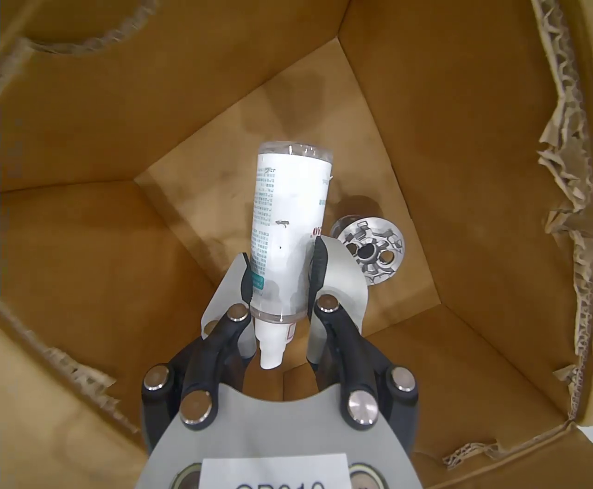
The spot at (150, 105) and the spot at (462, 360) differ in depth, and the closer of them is the spot at (150, 105).
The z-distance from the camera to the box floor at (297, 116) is 19.2 cm.
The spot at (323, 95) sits 18.5 cm from the camera.
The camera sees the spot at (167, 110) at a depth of 14.0 cm.
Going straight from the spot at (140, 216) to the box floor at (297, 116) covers 16.7 cm.
